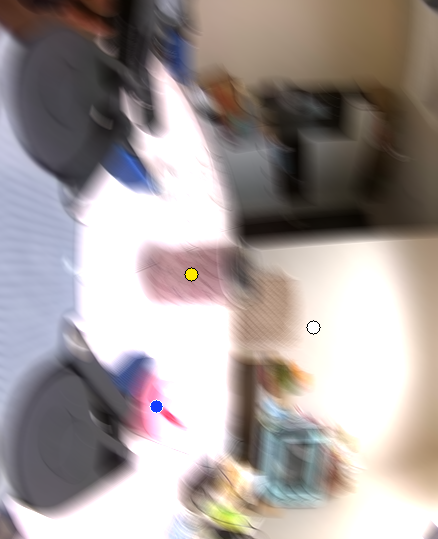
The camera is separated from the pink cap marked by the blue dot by two hundred fifty-two millimetres.
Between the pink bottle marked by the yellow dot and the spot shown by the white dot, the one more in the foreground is the pink bottle marked by the yellow dot.
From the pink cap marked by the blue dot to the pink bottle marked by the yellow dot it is one hundred sixty-four millimetres.
